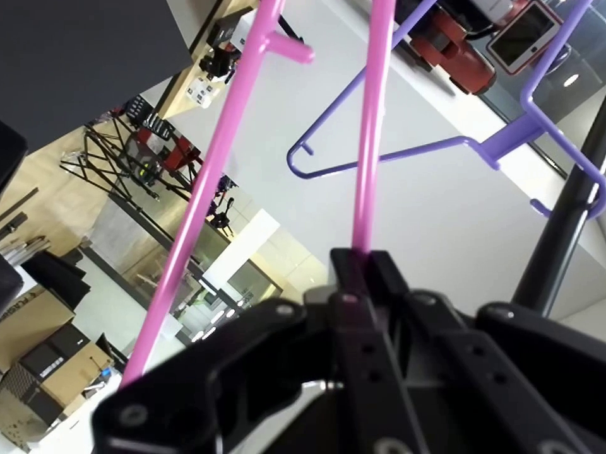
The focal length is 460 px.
Please determine how far apart the black rail at (567, 220) and pixel (514, 72) are. (in feet) Reply in plain English.
The distance of the black rail at (567, 220) from pixel (514, 72) is about 6.6 ft.

Please determine how far apart pixel (96, 384) and pixel (2, 378) are. (in feet) Reply in plain English.
The distance of pixel (96, 384) from pixel (2, 378) is about 2.1 ft.

Please determine how far apart pixel (100, 386) and pixel (391, 427) are. (in feet) Reply in plain English.
The distance of pixel (100, 386) from pixel (391, 427) is about 12.9 ft.

Please determine how far apart pixel (335, 127) and pixel (353, 29) are. (in feet) Reply in plain English.
The distance of pixel (335, 127) from pixel (353, 29) is about 1.4 ft.

